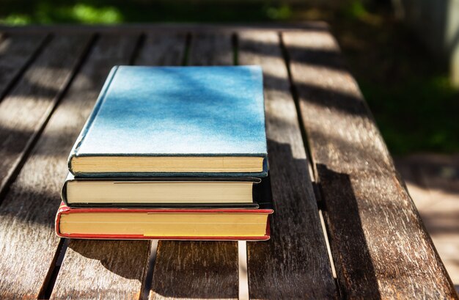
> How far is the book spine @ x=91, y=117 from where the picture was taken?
about 59.3 centimetres
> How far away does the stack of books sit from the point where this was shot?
about 54.6 centimetres
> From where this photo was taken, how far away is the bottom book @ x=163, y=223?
about 56.7 centimetres
